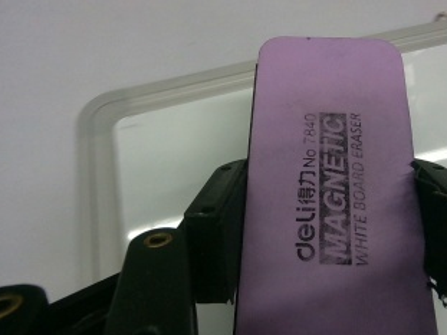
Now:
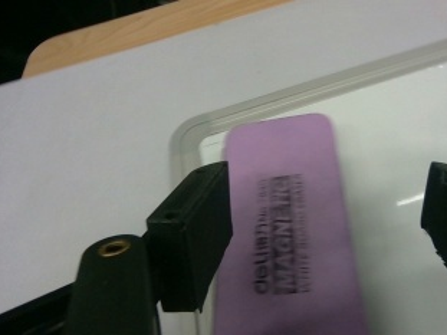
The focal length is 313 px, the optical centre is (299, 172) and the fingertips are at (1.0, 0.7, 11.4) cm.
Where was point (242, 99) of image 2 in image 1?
[169, 75]
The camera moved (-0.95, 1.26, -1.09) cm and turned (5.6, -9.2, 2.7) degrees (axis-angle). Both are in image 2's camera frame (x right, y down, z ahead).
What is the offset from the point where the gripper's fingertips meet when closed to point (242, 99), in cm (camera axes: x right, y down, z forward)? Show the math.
Match in image 1: (169, 75)
Lens distortion: small
With the camera's turn undone = (169, 75) rotated by (-5.6, 9.2, -2.7) degrees = (224, 116)
Disparity in x = 224 - 242 = -18 px
Pixels from centre = 224 - 299 = -75 px
Depth = (focal length * move right - pixels from centre * move ahead) / disparity = (313 * (-0.95) - (-75) * (-1.09)) / (-18) = (-297.35 - 81.75) / (-18) = -379.1 / (-18) = 21.1 cm
Right of the camera = (x - centre x) * depth / focal length = (242 - 299) * 21.1 / 313 = -3.8 cm
Down from the camera = (y - centre y) * depth / focal length = (99 - 172) * 21.1 / 313 = -4.9 cm
Offset = (right, down, depth) - fingertips = (-3.8, -4.9, 21.1) - (1.0, 0.7, 11.4) = (-4.8, -5.6, 9.7) cm
Between the fingers? no
